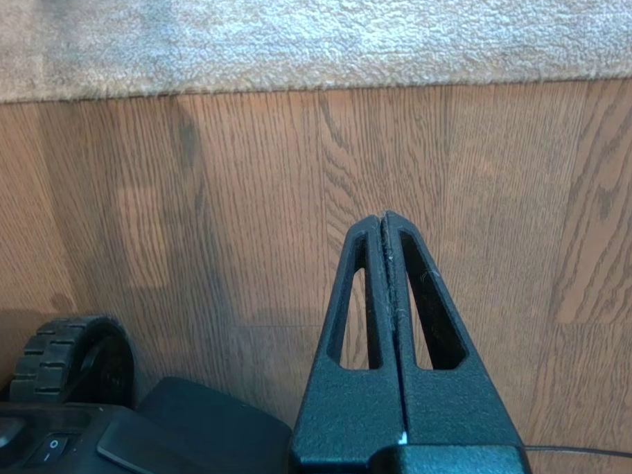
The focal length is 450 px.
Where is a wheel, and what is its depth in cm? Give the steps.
Position in the image: (77, 348)
Opposite edges: (20, 357), (132, 361)
Span in pixels = √((132 − 20)² + (361 − 357)²) = 112 px
Actual span ≈ 11.9 cm
Distance from the camera = focal length × actual span / span in pixels = 450 × 11.9 / 112 = 47.8 cm
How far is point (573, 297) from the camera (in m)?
0.500
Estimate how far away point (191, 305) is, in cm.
53.4
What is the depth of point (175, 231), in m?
0.496
